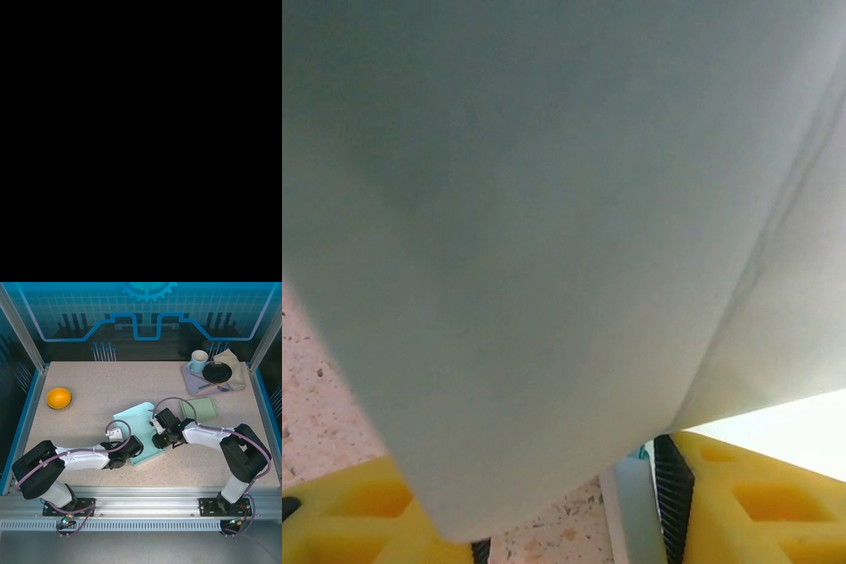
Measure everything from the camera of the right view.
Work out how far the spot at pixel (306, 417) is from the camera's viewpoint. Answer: 107mm
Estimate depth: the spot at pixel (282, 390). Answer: 107mm
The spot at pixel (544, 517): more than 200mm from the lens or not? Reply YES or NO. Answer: NO
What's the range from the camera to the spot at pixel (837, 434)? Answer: 136mm
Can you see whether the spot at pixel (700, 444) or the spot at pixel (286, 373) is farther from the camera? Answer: The spot at pixel (286, 373)
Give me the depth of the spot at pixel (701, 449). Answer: 78mm
